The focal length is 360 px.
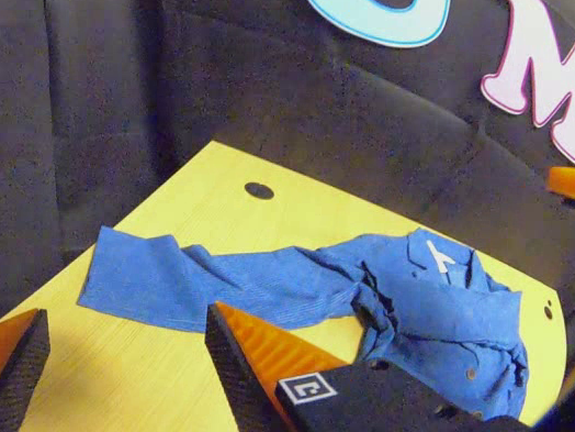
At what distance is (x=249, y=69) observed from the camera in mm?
634

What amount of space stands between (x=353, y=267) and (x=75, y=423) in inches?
16.54

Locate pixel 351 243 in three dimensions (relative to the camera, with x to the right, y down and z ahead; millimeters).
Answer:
(116, 54, 615)

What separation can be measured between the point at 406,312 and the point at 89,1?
85.1cm

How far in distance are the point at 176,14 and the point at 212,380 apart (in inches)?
27.61

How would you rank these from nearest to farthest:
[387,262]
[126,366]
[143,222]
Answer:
1. [126,366]
2. [143,222]
3. [387,262]

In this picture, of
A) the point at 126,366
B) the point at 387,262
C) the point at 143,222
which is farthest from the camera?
the point at 387,262

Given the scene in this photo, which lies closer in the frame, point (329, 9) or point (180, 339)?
point (180, 339)

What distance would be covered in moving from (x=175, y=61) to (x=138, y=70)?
3.90 inches

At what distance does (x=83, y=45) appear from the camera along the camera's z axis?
544 millimetres

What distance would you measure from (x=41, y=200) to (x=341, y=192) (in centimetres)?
68.6

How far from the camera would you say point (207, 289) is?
15.91 inches

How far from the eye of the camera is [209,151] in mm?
703

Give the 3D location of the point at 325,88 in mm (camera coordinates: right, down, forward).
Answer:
(90, -261, 633)

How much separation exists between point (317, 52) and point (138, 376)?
62.5 centimetres

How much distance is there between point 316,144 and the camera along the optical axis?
0.71 metres

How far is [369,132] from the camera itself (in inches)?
26.43

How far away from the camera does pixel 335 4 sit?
0.53 metres

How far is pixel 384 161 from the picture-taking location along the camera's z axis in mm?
701

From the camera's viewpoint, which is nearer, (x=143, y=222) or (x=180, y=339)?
(x=180, y=339)

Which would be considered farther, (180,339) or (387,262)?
(387,262)

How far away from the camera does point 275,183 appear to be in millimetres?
693

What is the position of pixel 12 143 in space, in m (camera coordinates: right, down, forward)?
(-0.528, -0.163, 0.517)
